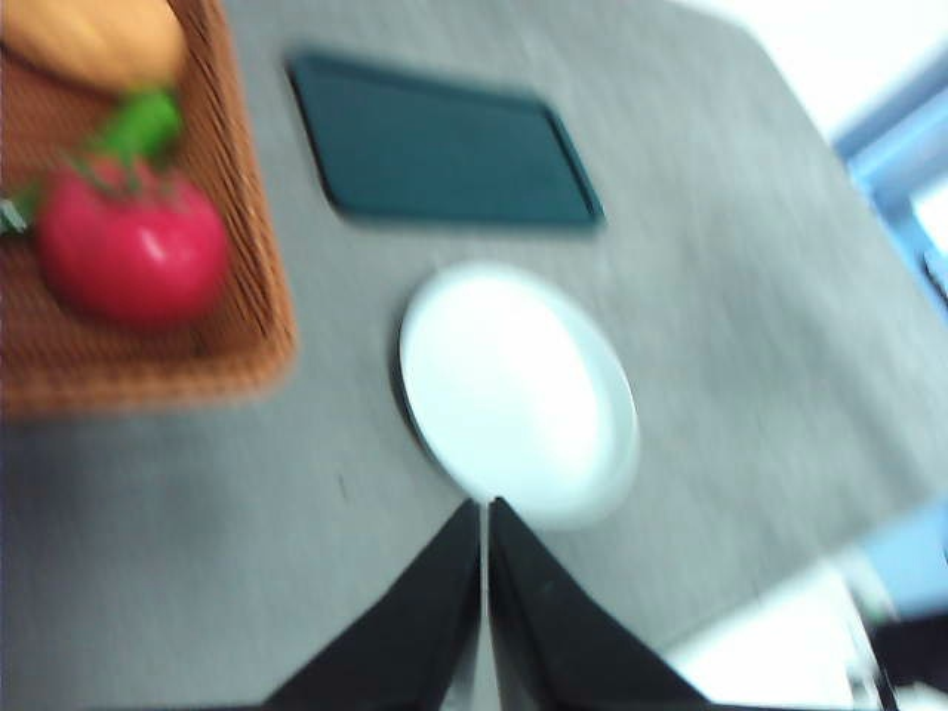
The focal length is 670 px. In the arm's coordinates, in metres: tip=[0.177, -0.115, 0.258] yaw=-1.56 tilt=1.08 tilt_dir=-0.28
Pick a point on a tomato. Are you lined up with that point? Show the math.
Tomato: pixel (129, 237)
Spot straight below the gripper: below the picture
Gap right in the picture ~ -0.094 m
Gap up in the picture ~ 0.163 m
Picture right, in the arm's axes = (cos(yaw), sin(yaw)) = (cos(-1.56), sin(-1.56)) = (0.011, -1.000)
Picture up, in the arm's axes = (-sin(yaw), cos(yaw)) = (1.000, 0.011)
Move = gap right * picture right + gap up * picture up = -0.094 * (0.011, -1.000) + 0.163 * (1.000, 0.011) = (0.162, 0.096) m
Target = tip + move = (0.177, -0.115) + (0.162, 0.096) = (0.339, -0.019) m
Distance to move = sqrt(0.162**2 + 0.096**2) = 0.188 m
Lined up (within 0.02 m)? 0.188 >= 0.02, so no
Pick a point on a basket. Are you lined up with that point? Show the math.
Basket: pixel (67, 362)
Spot straight below the gripper: below the picture
Gap right in the picture ~ -0.108 m
Gap up in the picture ~ 0.142 m
Picture right, in the arm's axes = (cos(yaw), sin(yaw)) = (cos(-1.56), sin(-1.56)) = (0.011, -1.000)
Picture up, in the arm's axes = (-sin(yaw), cos(yaw)) = (1.000, 0.011)
Move = gap right * picture right + gap up * picture up = -0.108 * (0.011, -1.000) + 0.142 * (1.000, 0.011) = (0.141, 0.110) m
Target = tip + move = (0.177, -0.115) + (0.141, 0.110) = (0.318, -0.005) m
Distance to move = sqrt(0.141**2 + 0.110**2) = 0.179 m
Lined up (within 0.02 m)? 0.179 >= 0.02, so no
